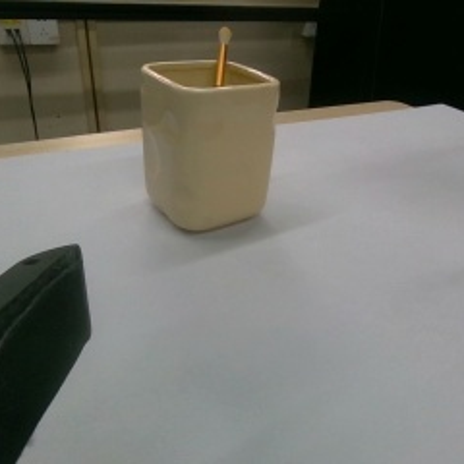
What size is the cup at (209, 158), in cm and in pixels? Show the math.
Real span ≈ 13.6 cm
Edges: (209, 60), (209, 229)
Span in the image = 229 - 60 = 169 px
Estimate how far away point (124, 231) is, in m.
0.320
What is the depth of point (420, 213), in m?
0.378
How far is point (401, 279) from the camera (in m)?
0.294
